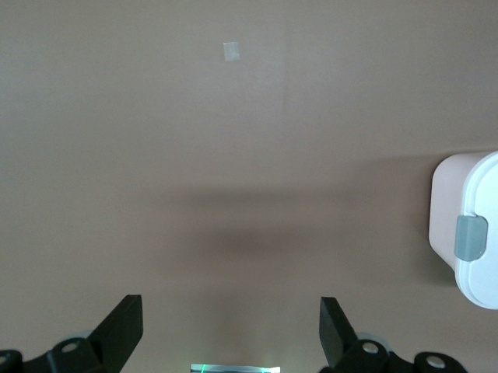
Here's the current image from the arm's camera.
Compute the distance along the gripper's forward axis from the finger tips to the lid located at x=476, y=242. 24.8cm
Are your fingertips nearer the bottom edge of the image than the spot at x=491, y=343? no
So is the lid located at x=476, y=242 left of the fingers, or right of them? right
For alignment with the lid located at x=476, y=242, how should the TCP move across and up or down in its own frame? 32.2cm to the right / 3.3cm down
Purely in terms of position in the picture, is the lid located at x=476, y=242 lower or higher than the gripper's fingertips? higher
